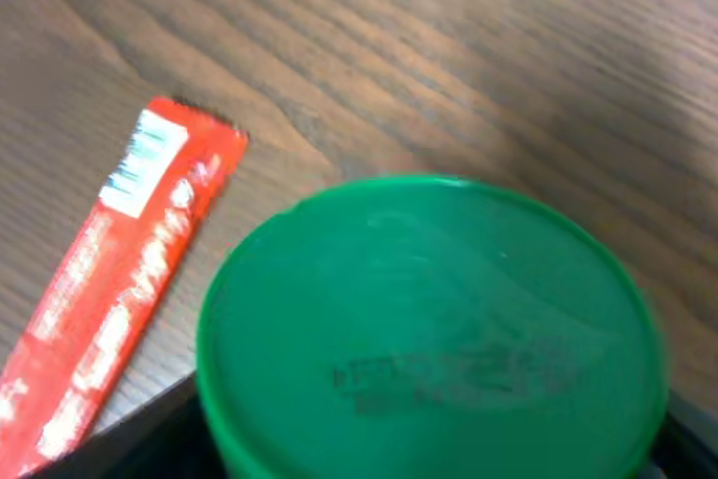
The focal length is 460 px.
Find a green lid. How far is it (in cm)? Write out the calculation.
Pixel: (430, 347)
Endpoints: (200, 327), (653, 327)
Size in the image = 653 - 200 = 453 px
Real size ~ 7.0 cm
Depth = focal length * real size / size in the image = 460 * 7.0 / 453 = 7.1 cm
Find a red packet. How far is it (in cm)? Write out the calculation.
Pixel: (100, 297)
Endpoints: (53, 277), (145, 327)
Size in the image = sqrt((145 - 53)**2 + (327 - 277)**2) = 105 px
Real size ~ 3.0 cm
Depth = focal length * real size / size in the image = 460 * 3.0 / 105 = 13.1 cm
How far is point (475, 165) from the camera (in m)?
0.16
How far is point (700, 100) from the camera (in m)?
0.17
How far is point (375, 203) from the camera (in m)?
0.08
